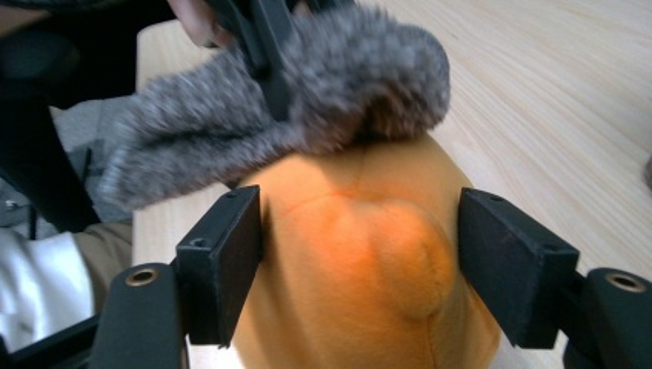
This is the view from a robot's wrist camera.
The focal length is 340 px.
From where the picture was taken, point x=365, y=279 is about 8 centimetres away.
Comparing point x=520, y=51 with point x=146, y=272, the nearer to the camera is point x=146, y=272.
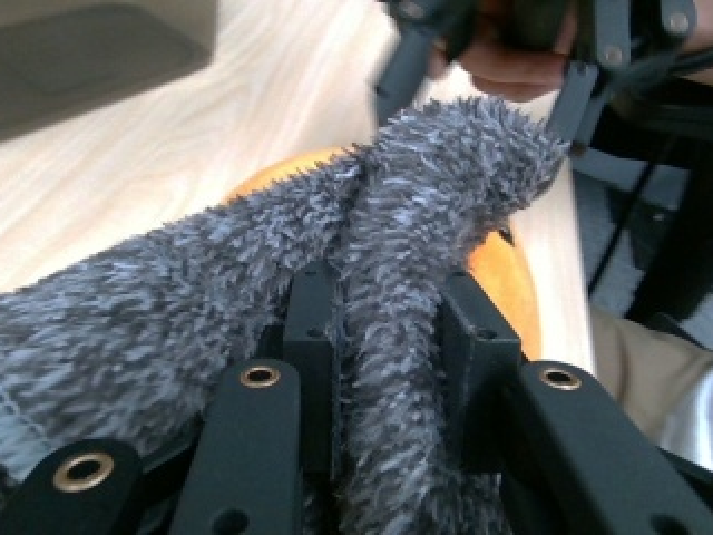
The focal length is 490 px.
From where the picture was taken, point x=288, y=235 is about 9 centimetres away.
Comparing point x=638, y=266 with point x=90, y=429, the nearer to the camera is point x=90, y=429.
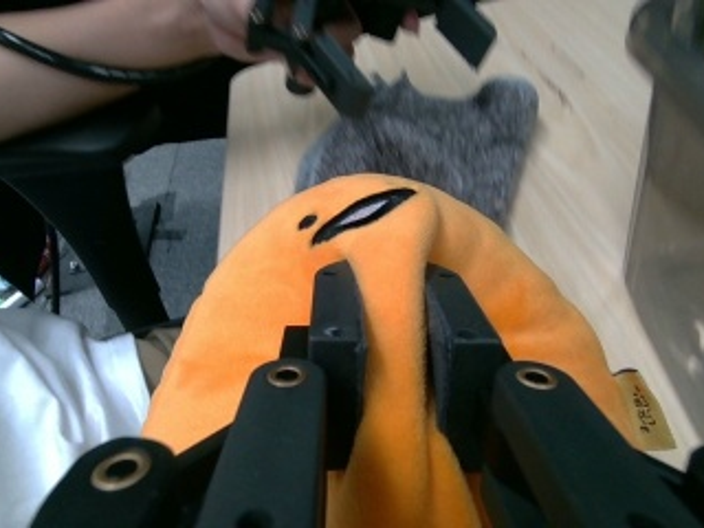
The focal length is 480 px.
From where the picture was taken, point x=610, y=139 is about 32 centimetres away.
Comparing point x=260, y=214 with point x=498, y=69, the nearer to the camera is point x=260, y=214.
